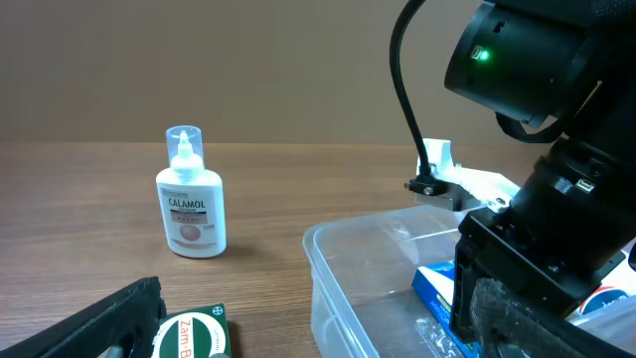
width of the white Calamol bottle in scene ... 6.0 cm
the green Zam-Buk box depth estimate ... 23.8 cm
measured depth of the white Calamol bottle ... 29.5 cm
